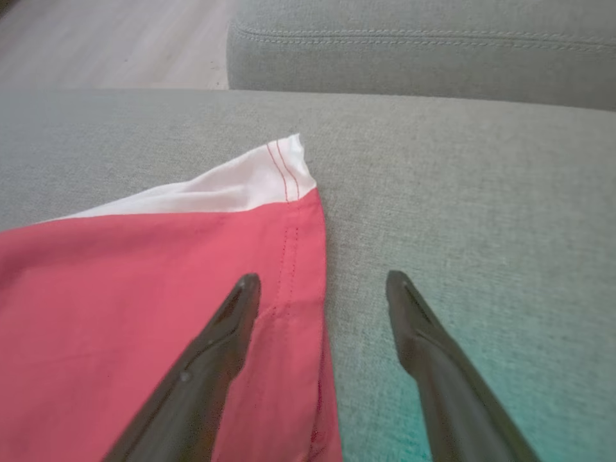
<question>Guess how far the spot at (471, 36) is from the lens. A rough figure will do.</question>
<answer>266 mm</answer>
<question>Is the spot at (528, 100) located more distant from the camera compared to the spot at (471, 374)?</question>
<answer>Yes</answer>
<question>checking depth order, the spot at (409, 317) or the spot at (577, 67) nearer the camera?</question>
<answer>The spot at (409, 317)</answer>
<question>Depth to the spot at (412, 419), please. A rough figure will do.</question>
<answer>100 mm</answer>
